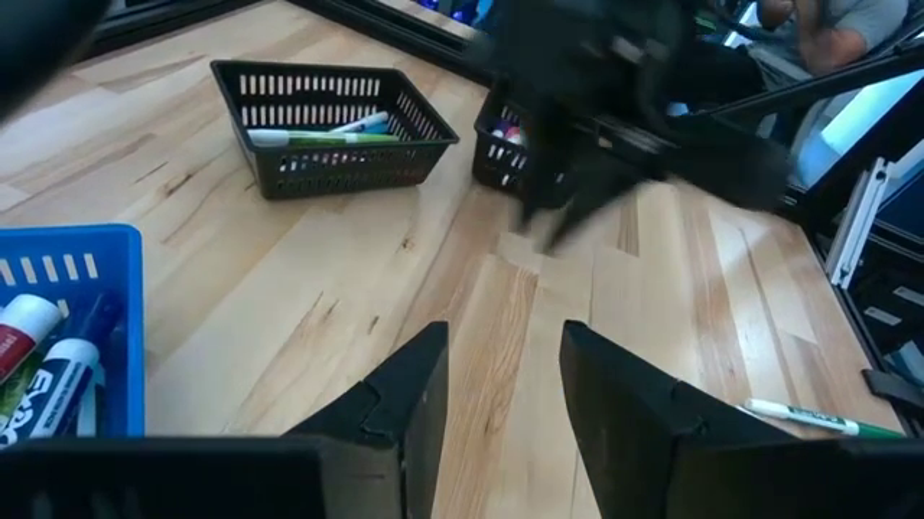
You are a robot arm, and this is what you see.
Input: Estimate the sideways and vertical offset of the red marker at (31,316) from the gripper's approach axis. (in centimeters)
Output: 18.8 left, 3.0 down
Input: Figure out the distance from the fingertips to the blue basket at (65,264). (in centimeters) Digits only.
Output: 21.2
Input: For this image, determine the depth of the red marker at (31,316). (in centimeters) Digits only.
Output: 19.0
